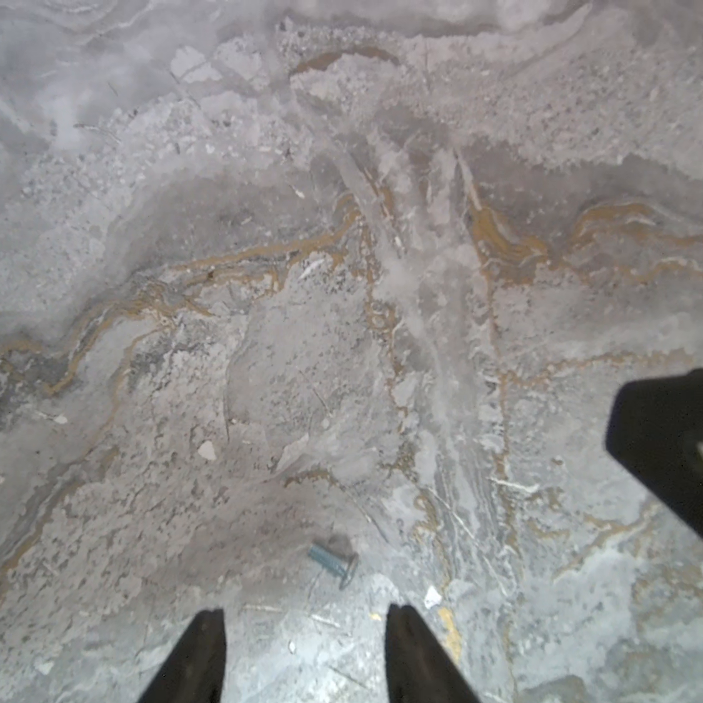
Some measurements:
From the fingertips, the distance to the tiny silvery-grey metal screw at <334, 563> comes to 0.04 m.
